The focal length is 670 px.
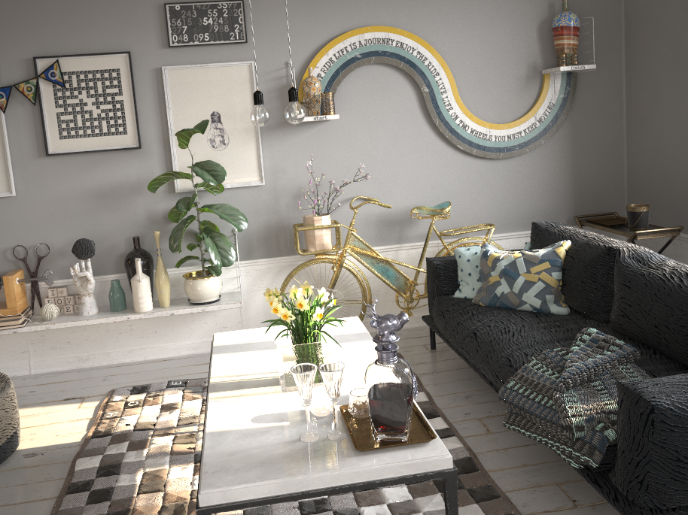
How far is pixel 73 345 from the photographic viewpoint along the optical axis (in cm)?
438

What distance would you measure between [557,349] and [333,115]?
2.05 m

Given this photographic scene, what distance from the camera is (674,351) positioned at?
104 inches

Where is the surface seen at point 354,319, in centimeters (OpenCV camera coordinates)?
(5, 30, 327)

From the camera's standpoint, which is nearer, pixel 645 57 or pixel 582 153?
pixel 645 57

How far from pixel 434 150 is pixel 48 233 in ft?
8.50

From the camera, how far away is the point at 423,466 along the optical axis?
6.32 feet

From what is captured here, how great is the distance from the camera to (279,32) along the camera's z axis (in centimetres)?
422

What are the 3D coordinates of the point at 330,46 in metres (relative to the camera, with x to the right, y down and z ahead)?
(-0.09, -1.37, 4.25)

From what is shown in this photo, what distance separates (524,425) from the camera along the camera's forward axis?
8.52 ft

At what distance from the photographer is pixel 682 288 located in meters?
2.65

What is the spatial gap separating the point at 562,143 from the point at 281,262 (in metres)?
2.15

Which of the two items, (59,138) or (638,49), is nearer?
(59,138)

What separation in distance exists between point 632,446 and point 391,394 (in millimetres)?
777

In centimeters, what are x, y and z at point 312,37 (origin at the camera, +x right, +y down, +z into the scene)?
(-20, -143, 426)

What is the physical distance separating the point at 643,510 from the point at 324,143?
2.95 meters

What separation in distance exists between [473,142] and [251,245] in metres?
1.67

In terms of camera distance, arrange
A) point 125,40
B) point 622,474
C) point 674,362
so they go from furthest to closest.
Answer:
point 125,40 → point 674,362 → point 622,474

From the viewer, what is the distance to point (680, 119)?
4145 mm

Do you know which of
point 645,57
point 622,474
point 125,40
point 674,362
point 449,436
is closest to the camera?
point 622,474

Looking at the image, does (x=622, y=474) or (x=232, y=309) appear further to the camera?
(x=232, y=309)

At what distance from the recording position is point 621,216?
191 inches

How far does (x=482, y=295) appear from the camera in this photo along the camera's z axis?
3703mm
